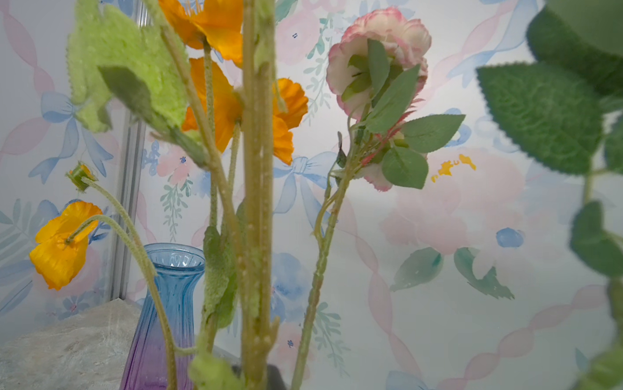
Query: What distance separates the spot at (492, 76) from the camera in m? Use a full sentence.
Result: Along the camera's viewing axis, the spot at (492, 76) is 0.101 meters out.
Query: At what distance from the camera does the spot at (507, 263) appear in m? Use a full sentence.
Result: The spot at (507, 263) has a depth from the camera of 0.478 meters.
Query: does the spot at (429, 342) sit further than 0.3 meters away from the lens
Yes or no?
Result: yes
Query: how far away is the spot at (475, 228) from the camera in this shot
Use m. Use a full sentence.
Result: The z-distance from the camera to the spot at (475, 228) is 0.489 meters.
